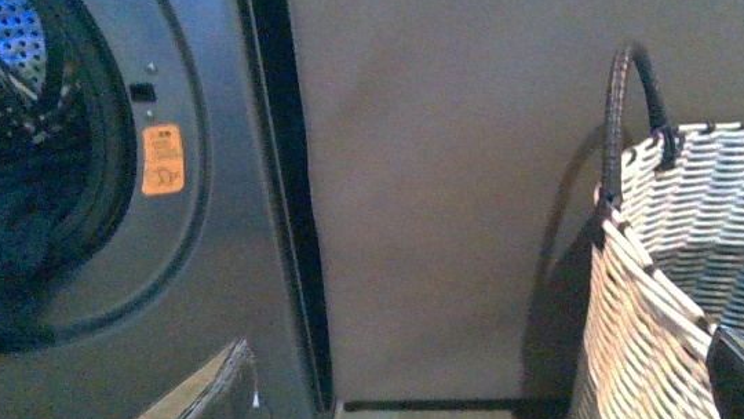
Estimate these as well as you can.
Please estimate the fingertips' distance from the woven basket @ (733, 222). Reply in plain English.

The distance separating the woven basket @ (733, 222) from the fingertips is 0.418 m.

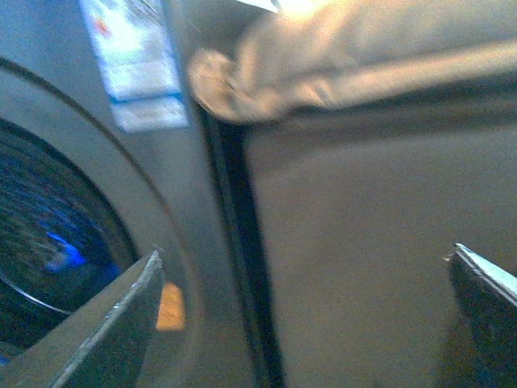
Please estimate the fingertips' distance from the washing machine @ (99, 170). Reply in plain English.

The distance separating the washing machine @ (99, 170) from the fingertips is 0.301 m.

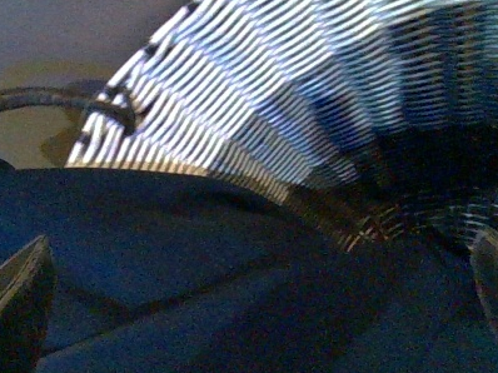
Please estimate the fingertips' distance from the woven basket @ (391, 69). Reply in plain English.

The distance separating the woven basket @ (391, 69) from the fingertips is 0.336 m.

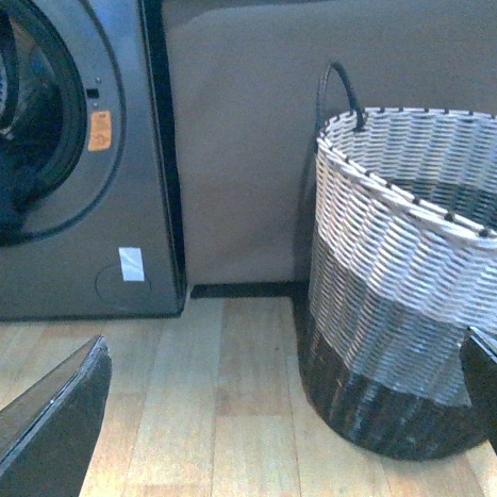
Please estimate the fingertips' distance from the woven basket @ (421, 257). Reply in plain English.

The distance separating the woven basket @ (421, 257) from the fingertips is 0.370 m.

